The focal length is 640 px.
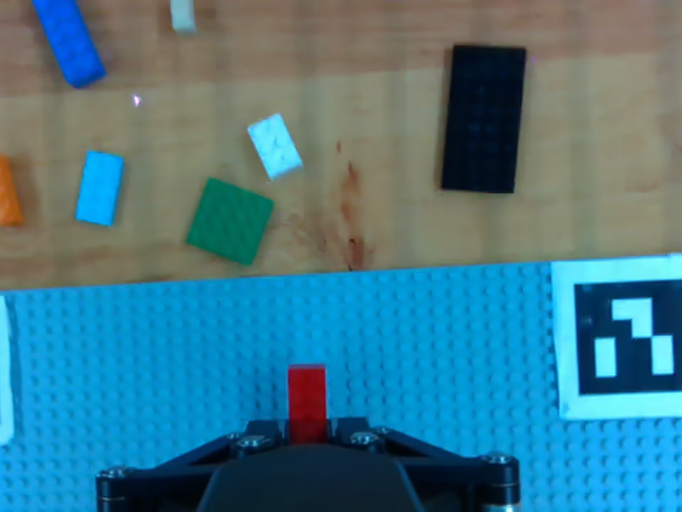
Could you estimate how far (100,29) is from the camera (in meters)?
0.29

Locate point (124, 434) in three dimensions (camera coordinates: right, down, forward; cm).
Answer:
(-10.1, 8.3, 29.5)

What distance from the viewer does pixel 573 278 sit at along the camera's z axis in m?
0.29

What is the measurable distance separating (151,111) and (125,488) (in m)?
0.21

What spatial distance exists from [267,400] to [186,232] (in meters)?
0.09

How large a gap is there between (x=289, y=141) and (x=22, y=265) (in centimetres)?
13.9

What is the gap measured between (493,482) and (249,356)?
0.18 metres

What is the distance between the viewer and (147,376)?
0.961ft

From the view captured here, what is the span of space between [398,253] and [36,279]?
0.559 ft

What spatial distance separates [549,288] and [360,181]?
97 millimetres

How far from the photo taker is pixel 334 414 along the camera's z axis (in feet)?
0.96

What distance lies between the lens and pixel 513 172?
0.949 feet

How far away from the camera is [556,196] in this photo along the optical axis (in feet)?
0.96

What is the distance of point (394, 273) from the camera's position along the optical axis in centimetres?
29.4

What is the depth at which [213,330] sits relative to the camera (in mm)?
295

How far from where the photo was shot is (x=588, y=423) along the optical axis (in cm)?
29.3

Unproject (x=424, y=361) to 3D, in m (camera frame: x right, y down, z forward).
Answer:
(0.038, 0.048, 0.292)

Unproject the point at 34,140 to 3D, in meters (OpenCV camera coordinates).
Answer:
(-0.143, -0.054, 0.296)
